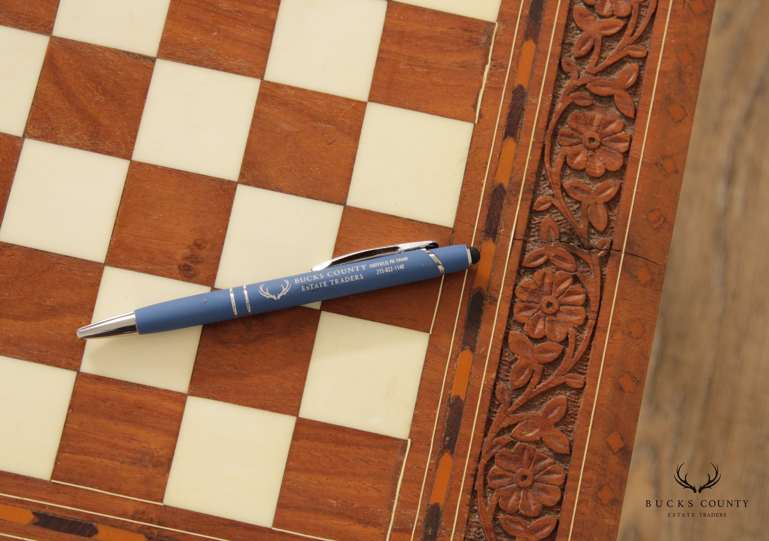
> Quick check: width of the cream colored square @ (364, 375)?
0.038 m.
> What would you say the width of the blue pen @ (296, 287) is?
0.009 m.
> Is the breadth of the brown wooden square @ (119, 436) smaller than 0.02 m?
No.
